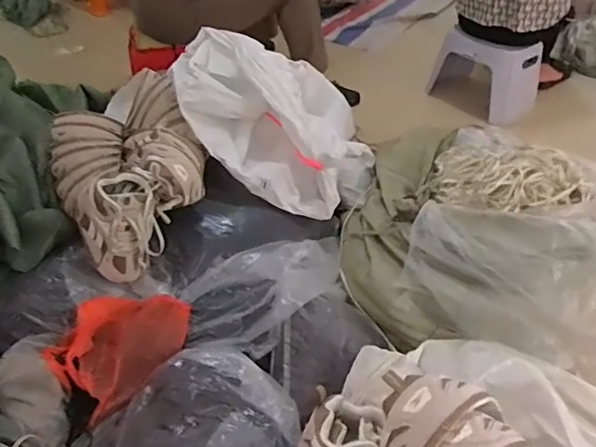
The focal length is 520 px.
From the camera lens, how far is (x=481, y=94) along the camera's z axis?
6.579ft

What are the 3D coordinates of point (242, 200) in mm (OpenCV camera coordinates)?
(-126, -53, 1174)

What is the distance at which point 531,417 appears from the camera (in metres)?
0.91

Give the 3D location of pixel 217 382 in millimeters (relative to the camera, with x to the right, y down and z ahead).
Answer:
(-136, 268, 881)

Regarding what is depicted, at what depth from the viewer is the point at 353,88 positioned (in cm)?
201.0

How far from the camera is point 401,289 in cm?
111.0

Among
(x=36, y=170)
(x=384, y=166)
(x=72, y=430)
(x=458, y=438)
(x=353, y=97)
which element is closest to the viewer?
(x=458, y=438)

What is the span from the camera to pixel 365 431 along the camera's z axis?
67.0 centimetres

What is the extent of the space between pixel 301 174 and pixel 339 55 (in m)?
1.17

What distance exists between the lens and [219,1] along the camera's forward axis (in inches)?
63.48

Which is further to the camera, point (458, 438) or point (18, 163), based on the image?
point (18, 163)

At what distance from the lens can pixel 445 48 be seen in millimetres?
1881

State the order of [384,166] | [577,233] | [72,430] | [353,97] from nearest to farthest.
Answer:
[72,430]
[577,233]
[384,166]
[353,97]

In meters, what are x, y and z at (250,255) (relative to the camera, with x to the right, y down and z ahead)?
(-0.102, 0.069, 1.127)

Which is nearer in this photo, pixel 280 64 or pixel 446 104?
pixel 280 64

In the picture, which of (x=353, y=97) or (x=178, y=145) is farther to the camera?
(x=353, y=97)

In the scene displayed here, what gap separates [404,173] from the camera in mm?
1313

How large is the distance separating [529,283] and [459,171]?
1.143 ft

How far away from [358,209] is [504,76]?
85.2cm

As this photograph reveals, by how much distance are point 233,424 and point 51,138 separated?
73.4 cm

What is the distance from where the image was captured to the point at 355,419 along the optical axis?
72.6cm

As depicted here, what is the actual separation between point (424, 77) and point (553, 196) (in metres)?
1.12

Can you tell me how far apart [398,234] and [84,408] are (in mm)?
718
